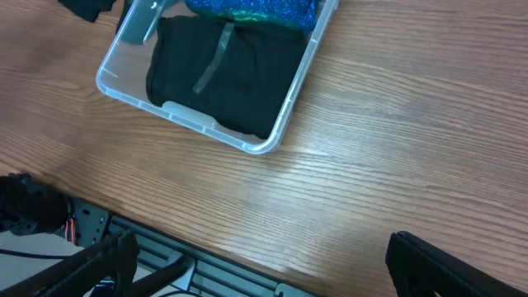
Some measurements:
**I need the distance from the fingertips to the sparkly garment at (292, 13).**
From the fingertips, the distance to the sparkly garment at (292, 13) comes to 374 mm.

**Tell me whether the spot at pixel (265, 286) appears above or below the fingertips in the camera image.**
The spot at pixel (265, 286) appears below the fingertips in the camera image.

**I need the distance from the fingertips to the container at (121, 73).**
From the fingertips, the distance to the container at (121, 73) comes to 397 mm.

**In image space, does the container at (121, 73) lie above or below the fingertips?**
In the picture, the container at (121, 73) is above the fingertips.

